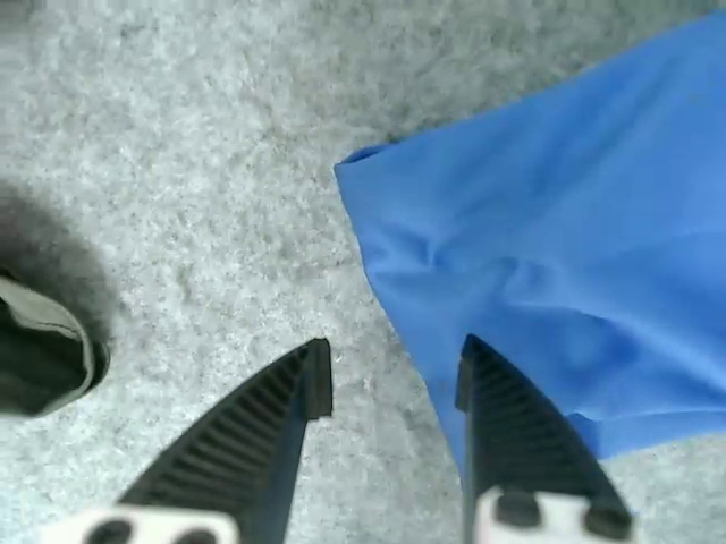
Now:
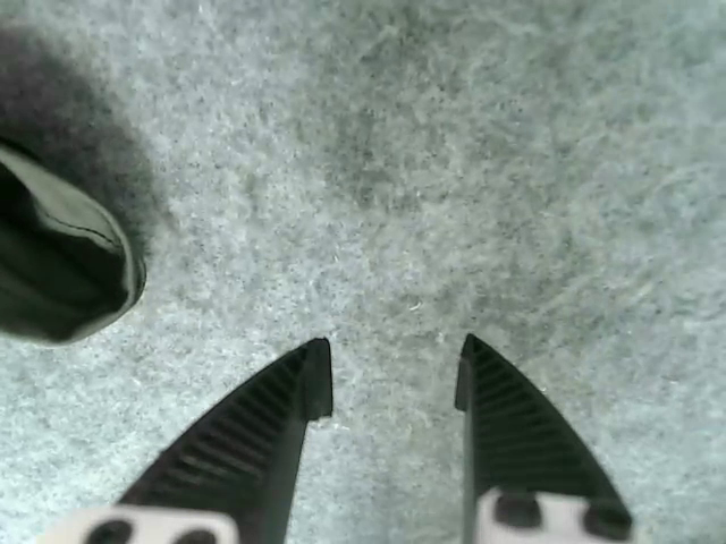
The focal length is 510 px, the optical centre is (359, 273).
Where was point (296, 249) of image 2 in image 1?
[229, 321]
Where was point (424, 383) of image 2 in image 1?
[367, 428]
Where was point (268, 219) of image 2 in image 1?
[201, 299]
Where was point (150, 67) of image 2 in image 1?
[91, 195]
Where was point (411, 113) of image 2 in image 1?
[295, 202]
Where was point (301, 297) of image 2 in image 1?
[242, 361]
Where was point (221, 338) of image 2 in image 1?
[183, 404]
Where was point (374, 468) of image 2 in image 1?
[343, 516]
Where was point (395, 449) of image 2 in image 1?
[357, 495]
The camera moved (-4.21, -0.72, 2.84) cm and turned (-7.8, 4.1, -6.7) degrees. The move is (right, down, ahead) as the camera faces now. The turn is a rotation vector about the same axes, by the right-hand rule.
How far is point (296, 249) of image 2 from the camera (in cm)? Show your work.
In image 1: (229, 321)
Lens distortion: small
With the camera's turn undone = (229, 321) rotated by (7.8, -4.1, 6.7) degrees = (189, 234)
Shift in x = 189 − 296 = -107 px
Pixels from centre = 189 − 359 = -170 px
Depth = (focal length × move right − pixels from centre × move ahead) ÷ shift = (510 × (-4.21) − (-170) × 2.84) ÷ (-107) = (-2147.1 − (-482.8)) ÷ (-107) = -1664.3 ÷ (-107) = 15.6 cm
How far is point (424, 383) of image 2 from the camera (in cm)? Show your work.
In image 1: (367, 428)
Lens distortion: small
With the camera's turn undone = (367, 428) rotated by (7.8, -4.1, 6.7) degrees = (317, 353)
Shift in x = 317 − 424 = -107 px
Pixels from centre = 317 − 359 = -42 px
Depth = (focal length × move right − pixels from centre × move ahead) ÷ shift = (510 × (-4.21) − (-42) × 2.84) ÷ (-107) = (-2147.1 − (-119.28)) ÷ (-107) = -2027.82 ÷ (-107) = 19.0 cm
